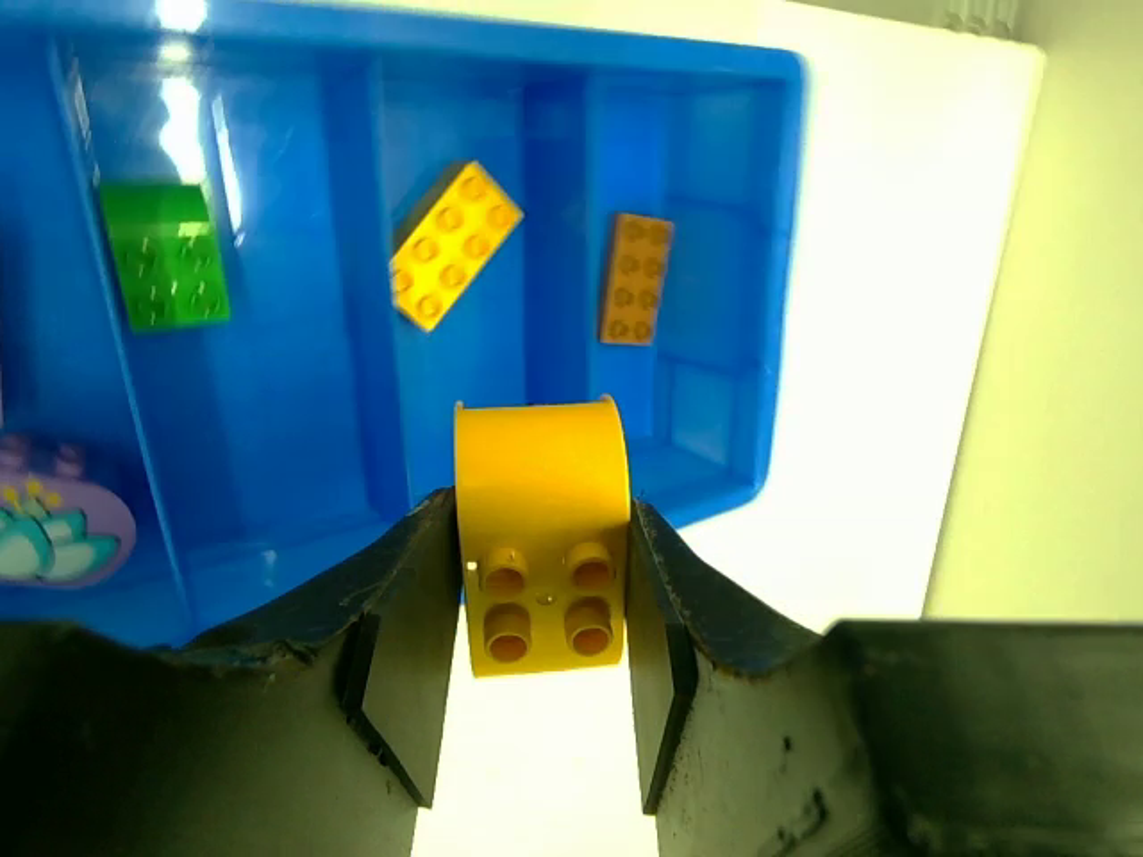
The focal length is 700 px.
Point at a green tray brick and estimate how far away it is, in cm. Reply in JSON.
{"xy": [165, 256], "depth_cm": 23.0}
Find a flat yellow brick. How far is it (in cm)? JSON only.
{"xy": [454, 245], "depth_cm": 28.2}
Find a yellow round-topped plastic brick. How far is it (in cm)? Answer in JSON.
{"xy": [540, 468], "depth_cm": 12.6}
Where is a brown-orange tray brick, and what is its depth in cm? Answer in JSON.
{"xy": [638, 277], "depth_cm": 35.0}
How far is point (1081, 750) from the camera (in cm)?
3.0
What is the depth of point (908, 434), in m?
0.56
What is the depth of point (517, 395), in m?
0.34
